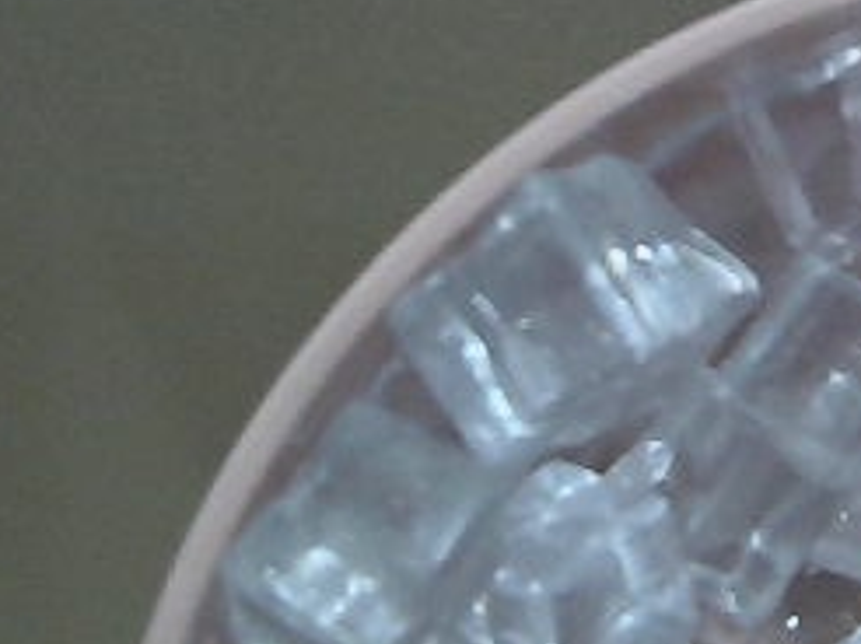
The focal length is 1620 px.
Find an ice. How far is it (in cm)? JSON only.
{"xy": [544, 337], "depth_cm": 16.6}
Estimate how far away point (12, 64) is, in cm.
24.4
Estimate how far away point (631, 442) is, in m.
0.196
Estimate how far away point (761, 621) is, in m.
0.213
